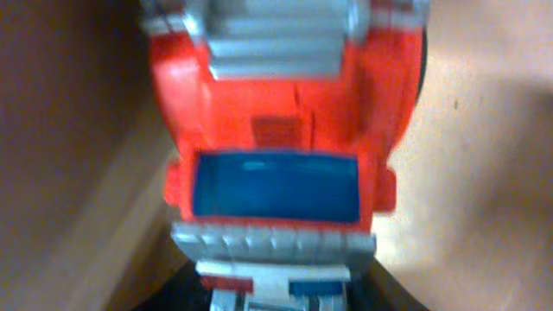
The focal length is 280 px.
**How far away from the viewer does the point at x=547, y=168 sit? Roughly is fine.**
~13 cm

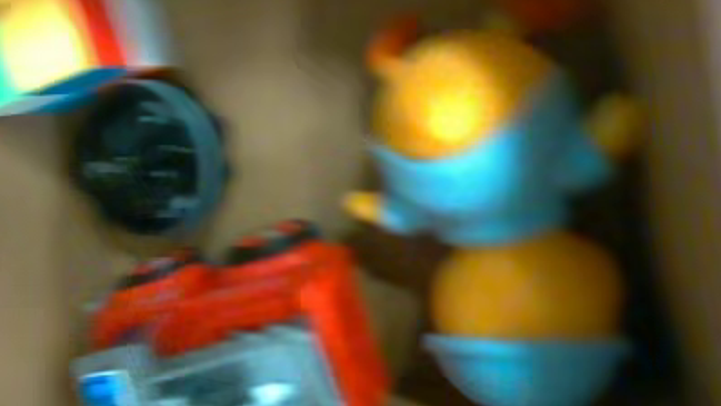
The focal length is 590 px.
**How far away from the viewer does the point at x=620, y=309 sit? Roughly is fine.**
~17 cm

